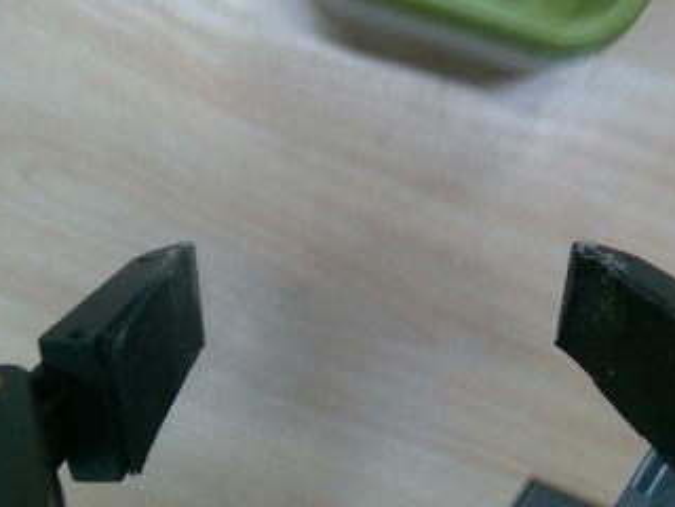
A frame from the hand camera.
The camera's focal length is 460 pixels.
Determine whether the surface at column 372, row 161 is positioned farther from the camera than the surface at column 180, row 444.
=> No
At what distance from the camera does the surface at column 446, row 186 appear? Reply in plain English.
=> The surface at column 446, row 186 lies at roughly 156 mm from the camera.
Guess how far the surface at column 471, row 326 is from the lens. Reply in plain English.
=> The depth of the surface at column 471, row 326 is 167 mm.
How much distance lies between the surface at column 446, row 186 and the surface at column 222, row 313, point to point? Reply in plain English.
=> The surface at column 446, row 186 and the surface at column 222, row 313 sit about 92 mm from each other.
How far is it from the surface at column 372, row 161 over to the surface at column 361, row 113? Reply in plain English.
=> The distance from the surface at column 372, row 161 to the surface at column 361, row 113 is 16 mm.
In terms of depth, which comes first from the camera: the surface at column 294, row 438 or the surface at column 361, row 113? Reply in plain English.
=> Between the surface at column 294, row 438 and the surface at column 361, row 113, the one that comes first in depth is the surface at column 361, row 113.
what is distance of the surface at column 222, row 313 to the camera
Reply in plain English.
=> Measured from the camera, the surface at column 222, row 313 is 169 mm away.
